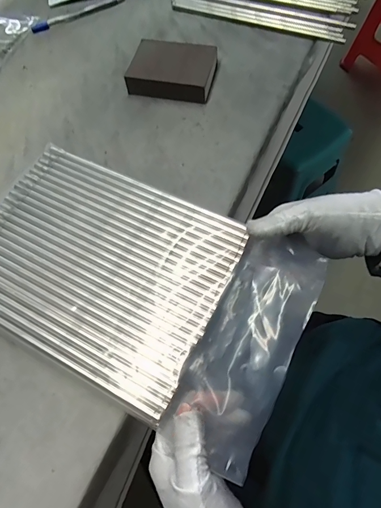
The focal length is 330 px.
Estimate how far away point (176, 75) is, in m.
0.384
